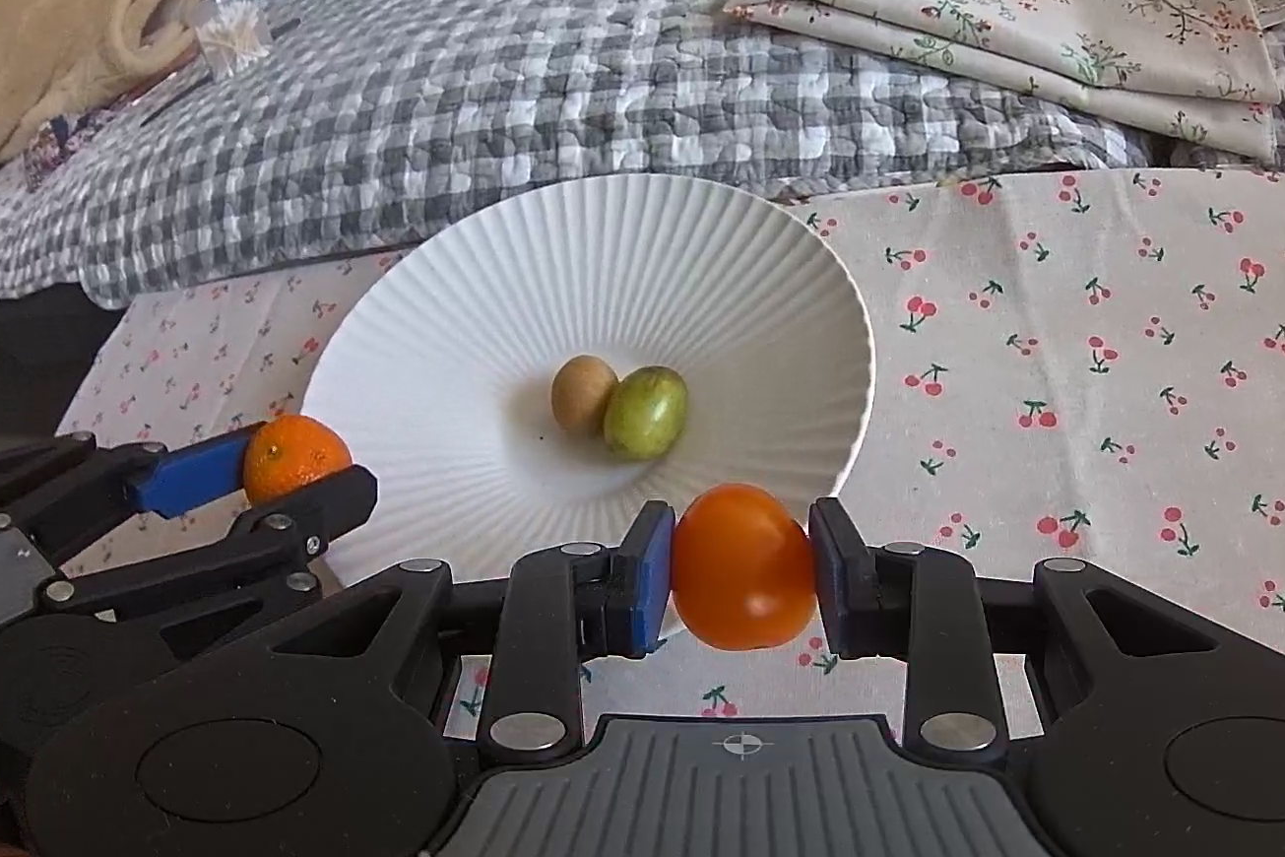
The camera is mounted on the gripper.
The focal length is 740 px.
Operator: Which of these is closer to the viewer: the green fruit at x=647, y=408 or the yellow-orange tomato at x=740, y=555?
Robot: the yellow-orange tomato
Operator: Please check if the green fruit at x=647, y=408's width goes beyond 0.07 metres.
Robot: no
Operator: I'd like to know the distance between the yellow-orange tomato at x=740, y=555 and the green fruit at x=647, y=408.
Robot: 0.131 metres
